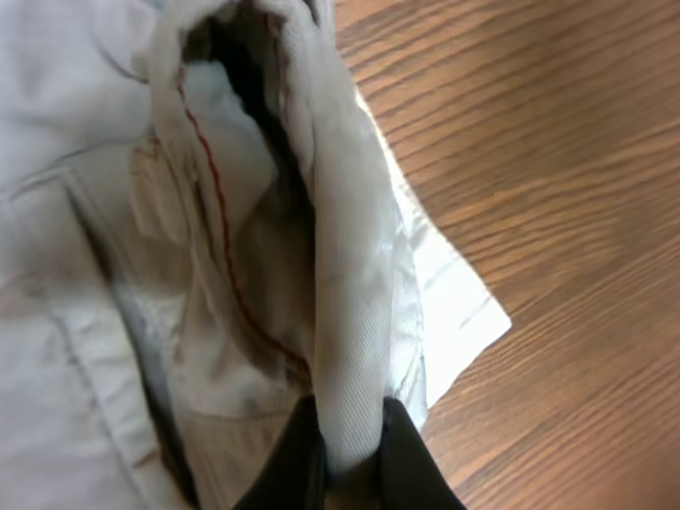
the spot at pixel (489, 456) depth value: 0.302 meters
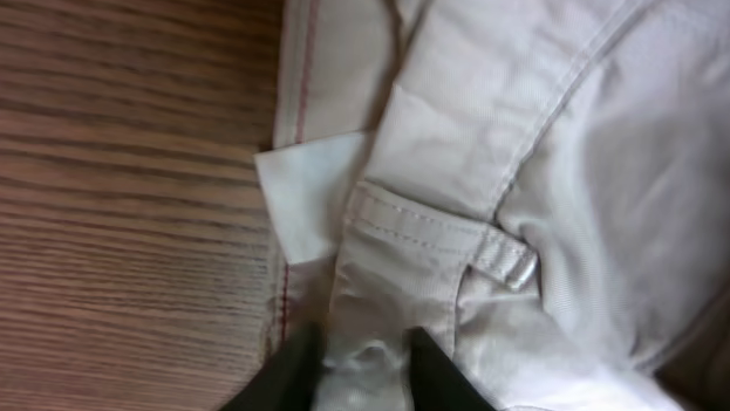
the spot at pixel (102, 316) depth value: 0.141 meters
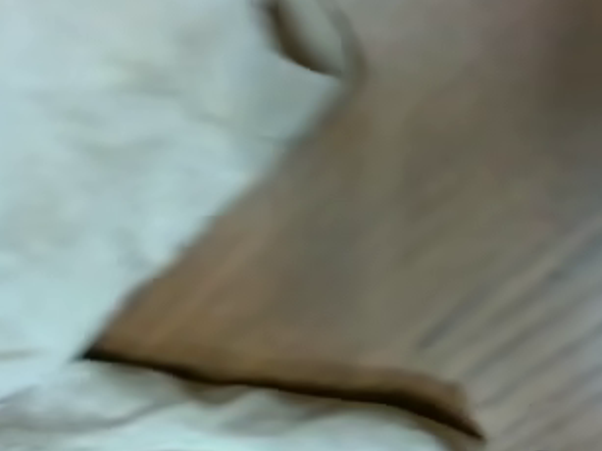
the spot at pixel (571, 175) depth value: 0.200 meters
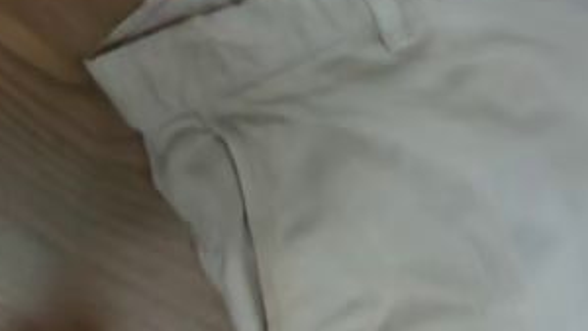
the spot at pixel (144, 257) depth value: 0.327 meters
